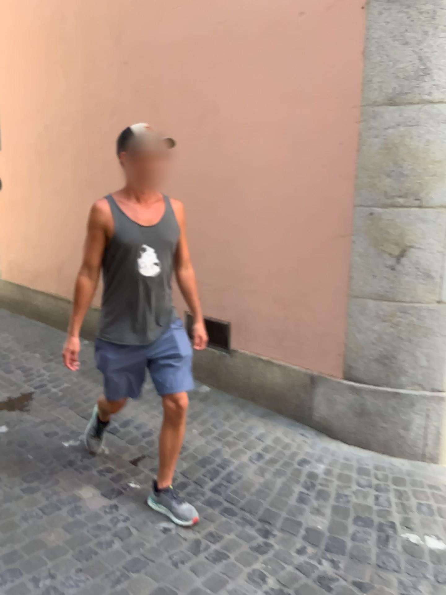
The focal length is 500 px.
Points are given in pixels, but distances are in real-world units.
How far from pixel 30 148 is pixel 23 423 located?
2.82 metres

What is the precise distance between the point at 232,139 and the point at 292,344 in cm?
137

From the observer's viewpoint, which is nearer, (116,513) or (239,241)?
(116,513)

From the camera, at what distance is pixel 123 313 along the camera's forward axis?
2.33 meters

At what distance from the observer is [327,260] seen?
9.57 ft

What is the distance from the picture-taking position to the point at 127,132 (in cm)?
216

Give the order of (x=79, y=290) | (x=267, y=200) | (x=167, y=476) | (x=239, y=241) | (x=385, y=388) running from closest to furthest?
(x=79, y=290) → (x=167, y=476) → (x=385, y=388) → (x=267, y=200) → (x=239, y=241)

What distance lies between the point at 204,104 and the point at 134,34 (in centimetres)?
92

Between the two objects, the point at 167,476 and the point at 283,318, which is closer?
the point at 167,476

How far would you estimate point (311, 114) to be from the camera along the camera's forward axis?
2.82 m

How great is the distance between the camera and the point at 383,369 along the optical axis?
2.85m

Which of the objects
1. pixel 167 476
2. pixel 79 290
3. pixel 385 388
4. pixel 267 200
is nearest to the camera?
pixel 79 290

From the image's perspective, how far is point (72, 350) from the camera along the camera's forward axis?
2.29 meters

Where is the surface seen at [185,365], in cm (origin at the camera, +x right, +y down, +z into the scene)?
(-18, 33, 242)

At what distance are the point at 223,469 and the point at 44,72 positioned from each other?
12.7 feet

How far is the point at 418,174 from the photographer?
257 cm

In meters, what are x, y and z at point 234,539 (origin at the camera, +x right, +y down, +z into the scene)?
(0.05, 1.09, 2.25)

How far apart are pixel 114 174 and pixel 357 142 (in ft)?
7.52

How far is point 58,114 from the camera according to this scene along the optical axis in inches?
180

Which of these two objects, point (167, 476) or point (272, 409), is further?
point (272, 409)

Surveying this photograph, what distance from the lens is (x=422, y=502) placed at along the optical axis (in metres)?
2.51

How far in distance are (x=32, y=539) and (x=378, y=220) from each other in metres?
2.27

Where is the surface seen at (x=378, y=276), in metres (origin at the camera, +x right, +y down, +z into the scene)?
(0.85, -0.11, 2.75)
